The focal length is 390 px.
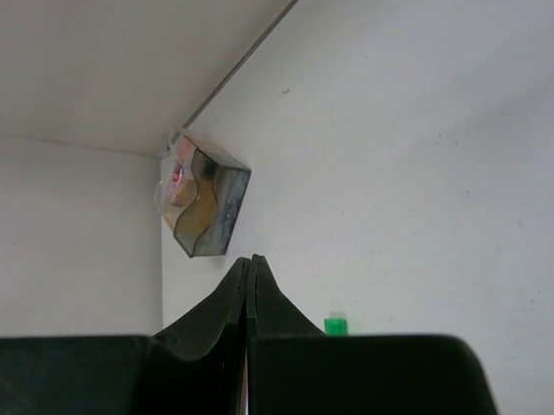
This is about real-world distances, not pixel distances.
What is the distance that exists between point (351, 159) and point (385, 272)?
12.9 cm

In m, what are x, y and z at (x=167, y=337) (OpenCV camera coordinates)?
(-0.021, 0.025, 0.074)

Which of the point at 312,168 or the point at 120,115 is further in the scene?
the point at 120,115

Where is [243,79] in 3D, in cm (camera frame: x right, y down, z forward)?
(-5.7, -21.6, 66.2)

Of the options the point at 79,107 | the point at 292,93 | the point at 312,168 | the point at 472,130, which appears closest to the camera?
the point at 472,130

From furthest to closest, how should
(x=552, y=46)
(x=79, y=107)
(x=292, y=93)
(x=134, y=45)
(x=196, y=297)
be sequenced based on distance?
(x=79, y=107) > (x=196, y=297) > (x=134, y=45) > (x=292, y=93) > (x=552, y=46)

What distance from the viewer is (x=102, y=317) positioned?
831 millimetres

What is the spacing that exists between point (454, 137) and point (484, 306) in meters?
0.14

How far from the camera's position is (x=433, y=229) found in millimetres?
343

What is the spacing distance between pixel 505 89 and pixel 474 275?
0.480 feet

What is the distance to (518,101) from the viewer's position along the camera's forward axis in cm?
29.6

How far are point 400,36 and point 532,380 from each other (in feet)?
1.05

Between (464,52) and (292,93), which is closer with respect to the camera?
(464,52)

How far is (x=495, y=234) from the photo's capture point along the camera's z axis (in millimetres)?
300

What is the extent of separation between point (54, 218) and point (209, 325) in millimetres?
900

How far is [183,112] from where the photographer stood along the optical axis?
839mm

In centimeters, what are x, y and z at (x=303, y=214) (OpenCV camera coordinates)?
(3.3, 0.9, 49.1)

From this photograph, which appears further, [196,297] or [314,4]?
[196,297]

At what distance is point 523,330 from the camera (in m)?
0.28

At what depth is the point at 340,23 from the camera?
1.551 ft

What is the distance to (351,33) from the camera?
1.490 ft

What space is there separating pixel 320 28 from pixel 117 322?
71.7 centimetres

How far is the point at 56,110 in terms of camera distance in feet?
2.57
